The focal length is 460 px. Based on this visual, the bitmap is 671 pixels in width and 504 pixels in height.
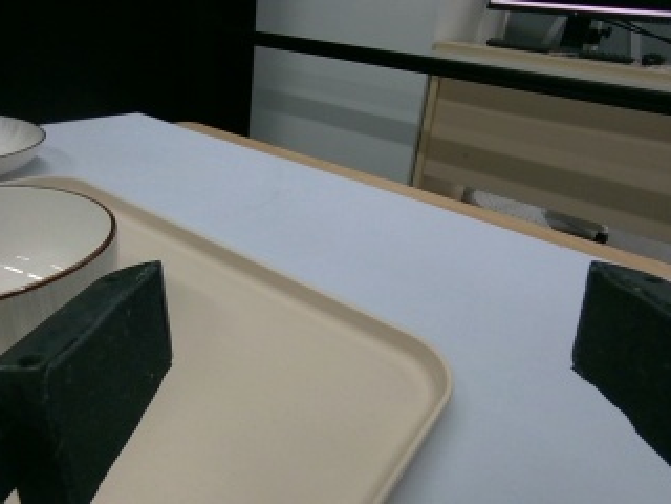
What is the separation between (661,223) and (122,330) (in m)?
1.472

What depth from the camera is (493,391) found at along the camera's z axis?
0.227m

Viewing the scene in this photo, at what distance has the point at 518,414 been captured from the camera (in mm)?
215

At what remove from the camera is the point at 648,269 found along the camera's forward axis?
415 mm

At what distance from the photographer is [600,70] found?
1.108 m

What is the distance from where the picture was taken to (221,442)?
0.183 m

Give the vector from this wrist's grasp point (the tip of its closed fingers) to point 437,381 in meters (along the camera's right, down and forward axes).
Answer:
(0.041, 0.056, 0.108)

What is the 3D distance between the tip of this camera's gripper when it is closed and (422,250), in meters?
0.258

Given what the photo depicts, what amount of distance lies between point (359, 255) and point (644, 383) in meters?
0.267

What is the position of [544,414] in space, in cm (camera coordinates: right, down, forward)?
(9.9, 7.7, 21.7)

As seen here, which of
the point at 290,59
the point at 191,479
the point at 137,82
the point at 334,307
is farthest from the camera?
the point at 290,59

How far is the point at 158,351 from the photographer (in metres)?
0.087

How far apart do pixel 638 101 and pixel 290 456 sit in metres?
1.093

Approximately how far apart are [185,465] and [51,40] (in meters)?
1.183

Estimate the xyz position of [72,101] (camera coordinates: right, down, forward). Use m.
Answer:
(-0.650, -0.371, 1.111)

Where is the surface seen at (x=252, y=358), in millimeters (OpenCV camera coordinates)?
(-42, 53, 229)

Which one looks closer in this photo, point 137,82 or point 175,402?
point 175,402

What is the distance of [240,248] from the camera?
1.091 feet

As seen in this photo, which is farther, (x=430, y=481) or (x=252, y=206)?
(x=252, y=206)

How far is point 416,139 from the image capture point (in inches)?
59.46

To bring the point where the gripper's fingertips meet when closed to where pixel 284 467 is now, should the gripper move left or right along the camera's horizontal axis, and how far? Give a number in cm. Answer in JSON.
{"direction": "left", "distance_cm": 2.7}

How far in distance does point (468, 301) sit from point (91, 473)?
0.266 meters

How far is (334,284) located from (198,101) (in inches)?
50.88

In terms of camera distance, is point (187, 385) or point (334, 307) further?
point (334, 307)

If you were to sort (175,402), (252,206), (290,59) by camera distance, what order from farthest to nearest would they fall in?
(290,59), (252,206), (175,402)

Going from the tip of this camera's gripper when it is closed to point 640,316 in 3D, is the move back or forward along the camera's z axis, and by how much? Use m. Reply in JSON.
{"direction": "back", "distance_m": 0.032}

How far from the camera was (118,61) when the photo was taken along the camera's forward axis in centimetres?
118.0
